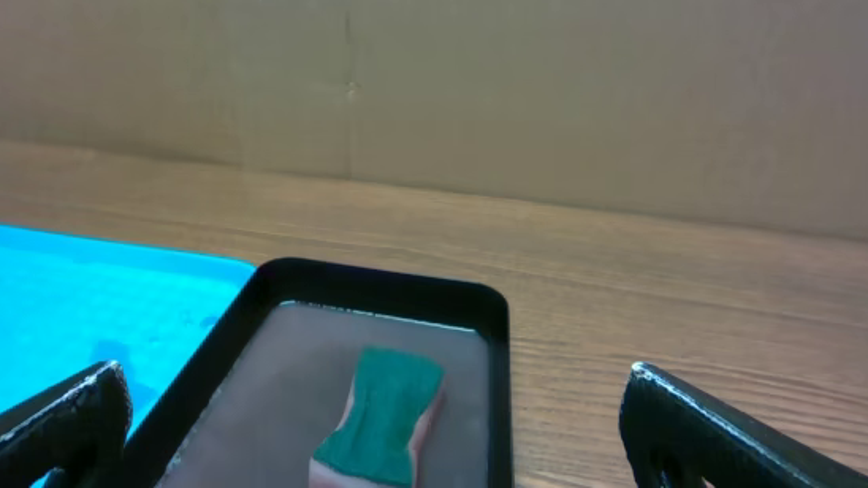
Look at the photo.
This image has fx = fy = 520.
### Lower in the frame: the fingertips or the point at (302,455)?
The point at (302,455)

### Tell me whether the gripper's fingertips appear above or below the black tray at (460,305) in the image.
Below

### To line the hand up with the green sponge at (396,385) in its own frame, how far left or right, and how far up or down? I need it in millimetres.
Right 13 millimetres, down 154 millimetres

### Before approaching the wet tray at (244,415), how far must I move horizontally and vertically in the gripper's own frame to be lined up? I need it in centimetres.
Left 7.9 centimetres, down 17.9 centimetres

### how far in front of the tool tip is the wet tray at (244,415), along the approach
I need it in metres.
0.158 metres

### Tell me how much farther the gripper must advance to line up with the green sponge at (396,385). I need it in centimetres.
15.9 centimetres

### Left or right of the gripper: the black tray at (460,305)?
Right

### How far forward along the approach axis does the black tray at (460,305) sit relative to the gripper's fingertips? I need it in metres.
0.245 metres

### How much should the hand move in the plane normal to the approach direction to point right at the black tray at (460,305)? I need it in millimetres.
Right 64 millimetres, down 159 millimetres

